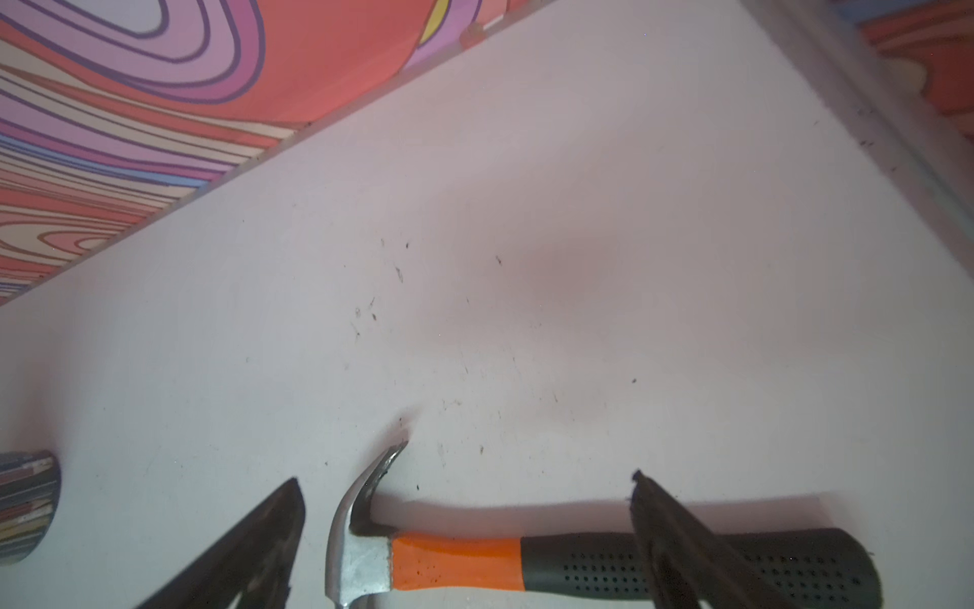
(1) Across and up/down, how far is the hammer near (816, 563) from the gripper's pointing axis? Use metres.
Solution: right 0.143 m and down 0.065 m
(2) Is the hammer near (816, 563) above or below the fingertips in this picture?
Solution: below
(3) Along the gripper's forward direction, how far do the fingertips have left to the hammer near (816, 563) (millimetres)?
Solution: approx. 20 mm
